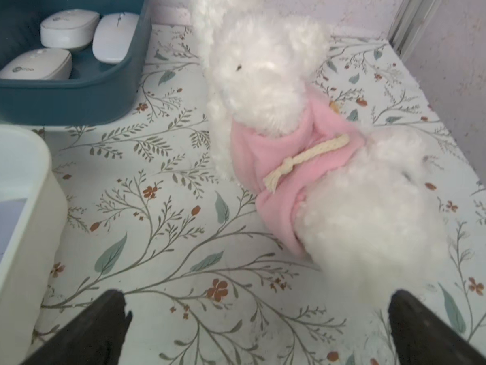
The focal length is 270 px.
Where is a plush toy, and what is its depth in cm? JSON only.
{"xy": [343, 200], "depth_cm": 15.2}
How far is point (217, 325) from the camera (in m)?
0.200
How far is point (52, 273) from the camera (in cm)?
20.9
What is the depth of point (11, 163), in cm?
23.2
